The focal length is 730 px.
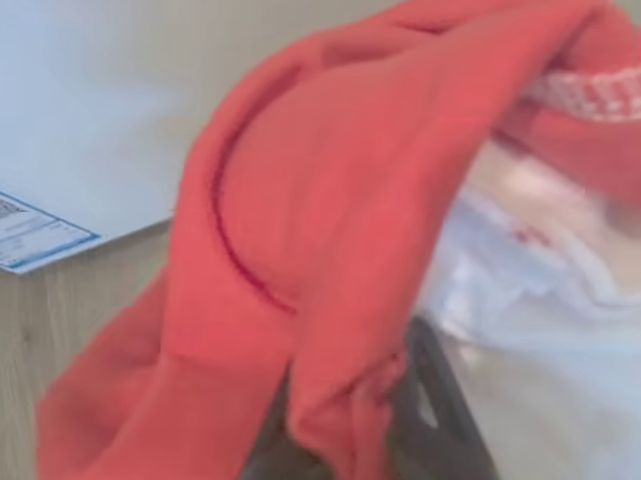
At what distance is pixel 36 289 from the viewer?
0.576 metres

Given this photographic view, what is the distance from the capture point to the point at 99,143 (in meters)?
0.347

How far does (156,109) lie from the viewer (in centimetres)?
33.0

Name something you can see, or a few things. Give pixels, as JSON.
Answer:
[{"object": "clothes", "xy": [279, 212]}]

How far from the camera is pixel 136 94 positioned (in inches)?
12.51
